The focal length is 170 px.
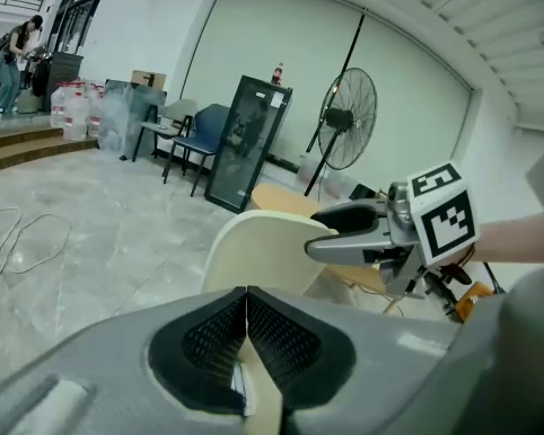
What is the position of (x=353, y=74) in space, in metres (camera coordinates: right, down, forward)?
(0.639, -1.021, 0.971)

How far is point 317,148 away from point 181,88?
1.825 metres

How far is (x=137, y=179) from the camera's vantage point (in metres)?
1.183

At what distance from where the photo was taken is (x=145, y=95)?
3.784 ft

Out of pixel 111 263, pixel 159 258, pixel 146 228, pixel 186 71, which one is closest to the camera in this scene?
pixel 111 263

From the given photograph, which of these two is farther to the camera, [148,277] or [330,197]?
[330,197]

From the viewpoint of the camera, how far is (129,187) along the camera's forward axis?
1.049m

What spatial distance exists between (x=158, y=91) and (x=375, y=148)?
2.507 metres

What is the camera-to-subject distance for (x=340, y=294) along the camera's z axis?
1144 millimetres

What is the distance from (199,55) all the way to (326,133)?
70.79 inches

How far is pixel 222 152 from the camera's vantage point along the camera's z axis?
122.5 cm

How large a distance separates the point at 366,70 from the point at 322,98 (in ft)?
2.069

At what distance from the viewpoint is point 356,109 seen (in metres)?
1.137

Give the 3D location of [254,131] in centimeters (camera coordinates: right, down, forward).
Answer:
(-11.6, -62.7, 113.8)

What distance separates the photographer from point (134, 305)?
0.498 m

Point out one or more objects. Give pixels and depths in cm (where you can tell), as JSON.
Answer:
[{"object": "lid", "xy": [259, 251]}, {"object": "standing fan", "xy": [351, 120], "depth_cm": 117.2}]

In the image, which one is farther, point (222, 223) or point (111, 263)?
point (222, 223)

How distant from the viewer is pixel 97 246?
1.888ft
